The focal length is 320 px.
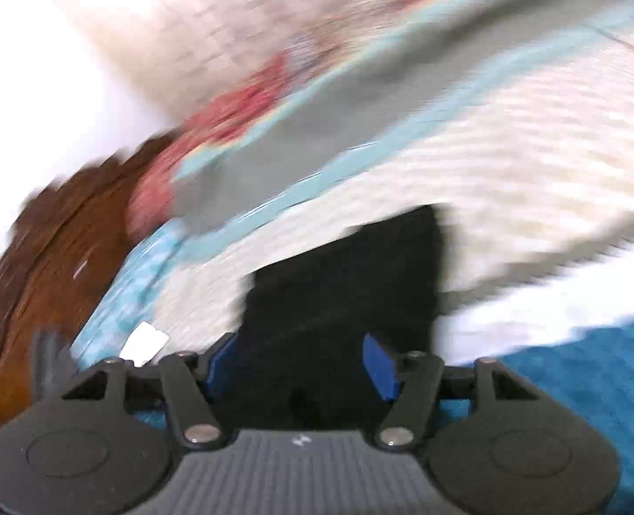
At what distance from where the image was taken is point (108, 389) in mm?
65

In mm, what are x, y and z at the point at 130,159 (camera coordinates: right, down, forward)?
(-802, -431, 1213)

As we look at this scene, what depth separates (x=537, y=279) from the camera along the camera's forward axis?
0.183 m

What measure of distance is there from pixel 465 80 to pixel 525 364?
0.480 m

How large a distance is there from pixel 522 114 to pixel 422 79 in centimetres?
31.8

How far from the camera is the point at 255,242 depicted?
65.3cm

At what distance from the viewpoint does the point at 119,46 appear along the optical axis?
1242 millimetres

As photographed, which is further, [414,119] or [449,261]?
[414,119]

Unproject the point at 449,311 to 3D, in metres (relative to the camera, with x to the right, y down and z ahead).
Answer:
(0.096, 0.039, 0.223)

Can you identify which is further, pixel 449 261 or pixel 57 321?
pixel 57 321

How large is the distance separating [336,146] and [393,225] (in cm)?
42.7

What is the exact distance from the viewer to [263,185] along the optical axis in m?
0.832

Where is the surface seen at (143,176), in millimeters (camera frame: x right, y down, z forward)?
(-716, -338, 1199)

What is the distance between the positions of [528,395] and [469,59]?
59.7 cm

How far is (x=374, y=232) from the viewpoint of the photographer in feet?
1.006

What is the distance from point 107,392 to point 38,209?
3.989 feet

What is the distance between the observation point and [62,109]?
1.043 m

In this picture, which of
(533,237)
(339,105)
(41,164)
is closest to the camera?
(533,237)

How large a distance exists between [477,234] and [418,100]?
0.392 m

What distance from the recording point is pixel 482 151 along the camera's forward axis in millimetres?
317

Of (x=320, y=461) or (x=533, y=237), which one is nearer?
(x=320, y=461)

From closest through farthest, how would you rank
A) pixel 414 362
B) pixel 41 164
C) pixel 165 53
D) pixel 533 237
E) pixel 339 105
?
pixel 414 362, pixel 533 237, pixel 339 105, pixel 41 164, pixel 165 53

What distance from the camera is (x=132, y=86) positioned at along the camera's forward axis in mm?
1341
